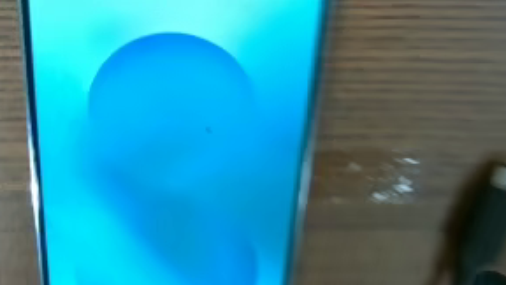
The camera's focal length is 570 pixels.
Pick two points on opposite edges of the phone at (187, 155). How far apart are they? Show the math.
Real span ≈ 7.2 cm
Edges: (30, 153), (310, 157)
Apparent span = √((310 − 30)² + (157 − 153)²) = 280 px
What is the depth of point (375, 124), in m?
0.152
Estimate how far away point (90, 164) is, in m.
0.145
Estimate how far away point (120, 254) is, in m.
0.156
